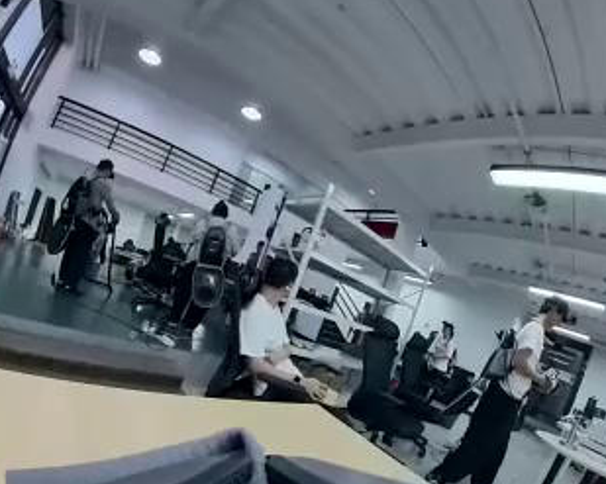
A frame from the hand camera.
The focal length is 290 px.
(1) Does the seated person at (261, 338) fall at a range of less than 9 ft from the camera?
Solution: yes
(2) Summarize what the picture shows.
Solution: Several people stand or sit in a bright, high-ceilinged workspace with desks, office chairs, metal shelving and a railed upper level, seen at a tilt.
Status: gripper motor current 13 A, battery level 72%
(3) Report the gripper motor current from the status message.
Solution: 13 A
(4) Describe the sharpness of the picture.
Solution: Soft and slightly blurry
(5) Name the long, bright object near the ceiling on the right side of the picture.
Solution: A light fixture
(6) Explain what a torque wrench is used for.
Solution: A torque wrench is used to tighten bolts or nuts to a specific torque.
